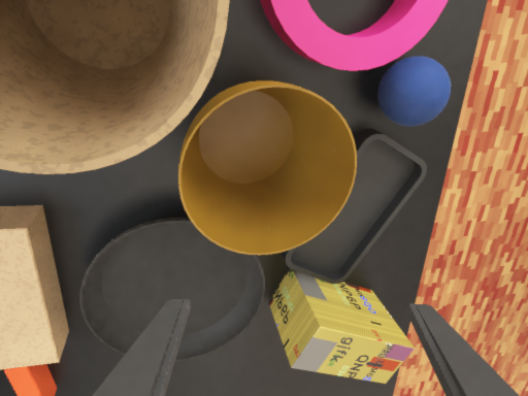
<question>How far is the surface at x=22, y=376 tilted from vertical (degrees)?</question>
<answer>90</answer>
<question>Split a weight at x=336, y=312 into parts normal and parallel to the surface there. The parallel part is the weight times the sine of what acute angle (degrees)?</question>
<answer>90</answer>
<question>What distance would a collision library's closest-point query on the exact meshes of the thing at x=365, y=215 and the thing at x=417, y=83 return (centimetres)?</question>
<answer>1.1</answer>
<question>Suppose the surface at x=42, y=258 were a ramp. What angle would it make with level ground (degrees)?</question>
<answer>90</answer>
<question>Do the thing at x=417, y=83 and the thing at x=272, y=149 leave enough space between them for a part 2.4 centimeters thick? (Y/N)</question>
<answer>Y</answer>
